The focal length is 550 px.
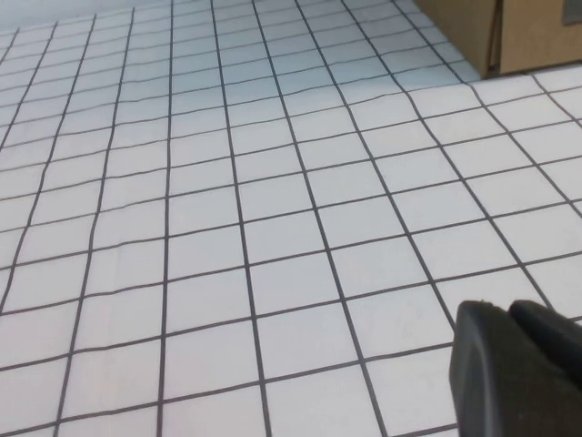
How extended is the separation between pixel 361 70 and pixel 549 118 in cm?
16.4

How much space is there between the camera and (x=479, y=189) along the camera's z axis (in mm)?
339

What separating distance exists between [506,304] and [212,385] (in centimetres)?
14.8

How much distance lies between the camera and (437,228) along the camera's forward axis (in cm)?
32.1

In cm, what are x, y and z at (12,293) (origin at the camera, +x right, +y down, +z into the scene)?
(-16.7, 4.2, 33.3)

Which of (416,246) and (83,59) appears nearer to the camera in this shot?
(416,246)

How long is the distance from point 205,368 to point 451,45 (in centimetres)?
36.3

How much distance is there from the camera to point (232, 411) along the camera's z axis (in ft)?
0.824

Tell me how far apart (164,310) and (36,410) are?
7.6 cm

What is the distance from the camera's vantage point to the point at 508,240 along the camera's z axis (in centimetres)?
30.5

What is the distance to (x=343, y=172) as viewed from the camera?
14.72 inches

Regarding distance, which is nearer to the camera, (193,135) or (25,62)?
(193,135)

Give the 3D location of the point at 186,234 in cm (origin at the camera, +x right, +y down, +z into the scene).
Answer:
(-6.7, 0.7, 34.9)

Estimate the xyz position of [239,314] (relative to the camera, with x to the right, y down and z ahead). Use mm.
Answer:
(-28, 48, 293)

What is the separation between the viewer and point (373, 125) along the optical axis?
1.353ft

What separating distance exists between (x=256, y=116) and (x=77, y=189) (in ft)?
0.485

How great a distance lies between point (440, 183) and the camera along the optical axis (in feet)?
1.147

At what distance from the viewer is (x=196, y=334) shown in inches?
11.31

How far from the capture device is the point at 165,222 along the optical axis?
36.2cm

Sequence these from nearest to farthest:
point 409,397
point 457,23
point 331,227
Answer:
point 409,397
point 331,227
point 457,23

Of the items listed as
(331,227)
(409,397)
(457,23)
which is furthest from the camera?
(457,23)

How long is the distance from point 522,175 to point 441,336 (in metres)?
0.135

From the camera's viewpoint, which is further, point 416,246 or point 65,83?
point 65,83
